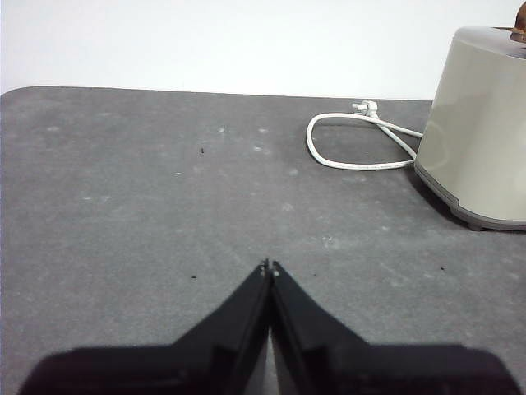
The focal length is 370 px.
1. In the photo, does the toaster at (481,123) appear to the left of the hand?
No
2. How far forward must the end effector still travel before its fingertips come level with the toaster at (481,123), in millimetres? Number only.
240
